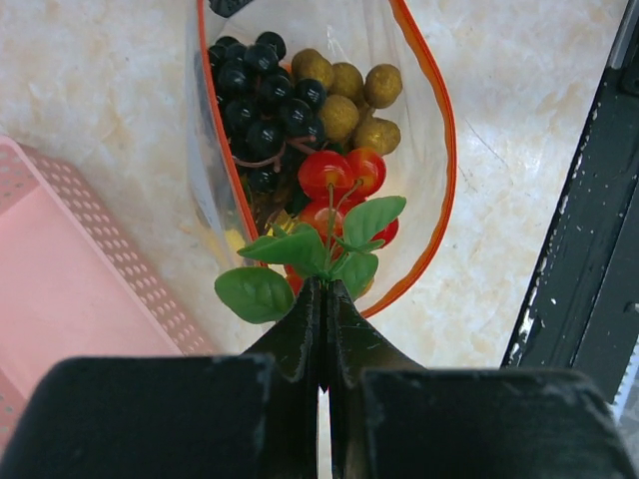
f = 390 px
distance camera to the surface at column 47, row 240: 39 cm
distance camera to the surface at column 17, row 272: 39 cm
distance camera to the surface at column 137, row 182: 39 cm
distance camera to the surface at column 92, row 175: 39 cm
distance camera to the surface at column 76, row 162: 39 cm
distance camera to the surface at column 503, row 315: 40 cm
